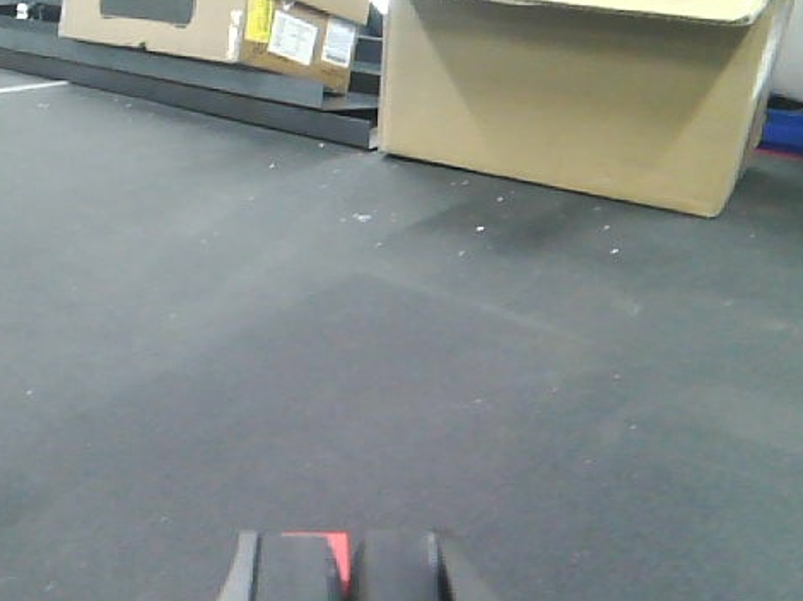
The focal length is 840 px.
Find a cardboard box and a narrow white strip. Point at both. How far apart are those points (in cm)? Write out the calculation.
Cardboard box: at (612, 87), depth ~ 95.8 cm
Narrow white strip: at (31, 87), depth ~ 148.0 cm
Gap in the image plane ~ 85.7 cm
Depth gap = 148.0 - 95.8 = 52.2 cm
Total distance = sqrt(gap in the image plane**2 + depth gap**2) = sqrt(85.7**2 + 52.2**2) = 100.3 cm
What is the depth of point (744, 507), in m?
0.513
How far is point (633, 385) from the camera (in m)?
0.640
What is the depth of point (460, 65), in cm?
103.7
